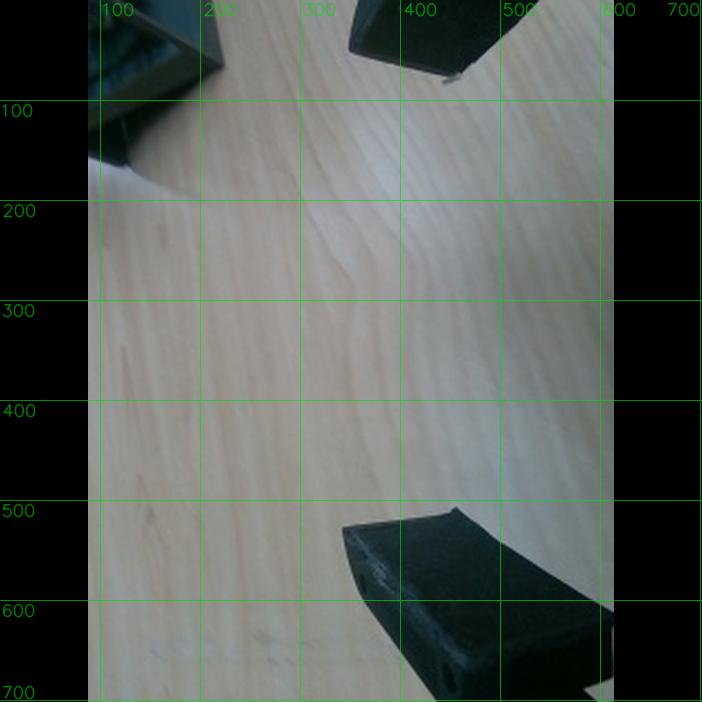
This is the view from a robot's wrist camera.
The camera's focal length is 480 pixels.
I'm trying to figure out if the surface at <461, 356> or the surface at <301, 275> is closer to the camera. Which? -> The surface at <461, 356>
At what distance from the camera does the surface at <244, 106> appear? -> Roughly 0.213 m
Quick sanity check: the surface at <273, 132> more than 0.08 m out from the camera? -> Yes
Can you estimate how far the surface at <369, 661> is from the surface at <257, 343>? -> Roughly 0.123 m
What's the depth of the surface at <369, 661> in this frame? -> Roughly 0.159 m
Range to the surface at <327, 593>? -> Roughly 0.172 m
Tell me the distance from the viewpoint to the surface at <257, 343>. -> Roughly 0.200 m
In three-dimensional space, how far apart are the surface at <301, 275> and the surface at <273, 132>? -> Roughly 0.066 m
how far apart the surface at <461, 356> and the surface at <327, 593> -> Roughly 0.098 m
